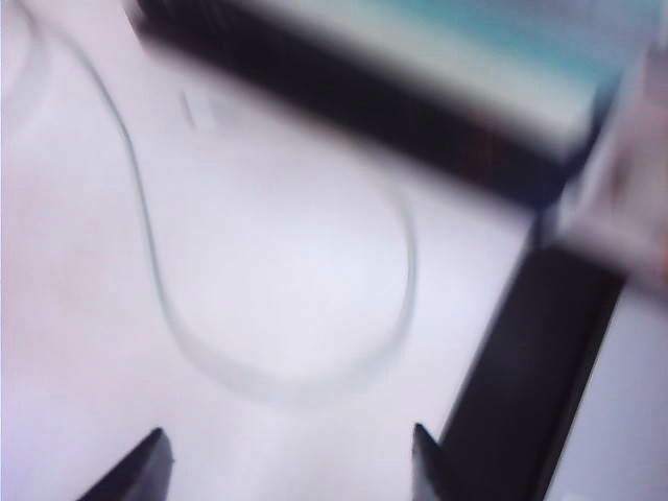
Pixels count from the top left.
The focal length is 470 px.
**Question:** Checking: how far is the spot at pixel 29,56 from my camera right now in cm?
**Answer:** 31 cm.

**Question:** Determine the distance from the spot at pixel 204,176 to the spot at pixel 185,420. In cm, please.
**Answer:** 15 cm.

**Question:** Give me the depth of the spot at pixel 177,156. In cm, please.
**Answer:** 30 cm.

